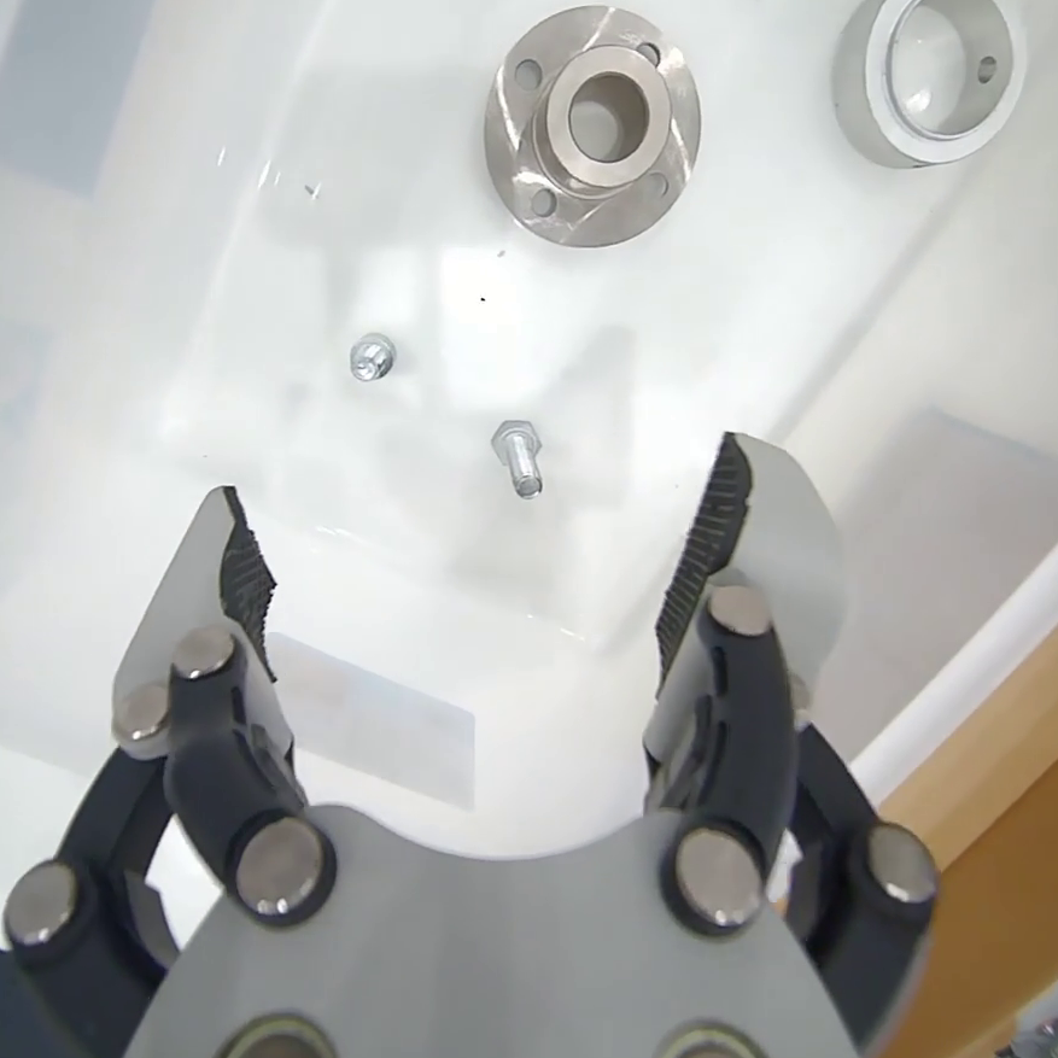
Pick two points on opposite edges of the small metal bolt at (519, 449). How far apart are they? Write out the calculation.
Physical span: about 2.4 cm
Endpoints: (504, 421), (541, 490)
Apparent span = sqrt((541 - 504)^2 + (490 - 421)^2) = 78 px
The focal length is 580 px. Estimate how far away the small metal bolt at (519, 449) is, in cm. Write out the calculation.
Depth = focal length * physical span / apparent span = 580 * 2.4 / 78 = 17.8 cm
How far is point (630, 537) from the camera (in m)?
0.203
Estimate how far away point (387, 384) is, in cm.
17.6
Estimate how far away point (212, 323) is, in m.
0.165
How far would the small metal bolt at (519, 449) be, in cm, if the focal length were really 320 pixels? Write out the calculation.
Depth = focal length * physical span / apparent span = 320 * 2.4 / 78 = 9.8 cm
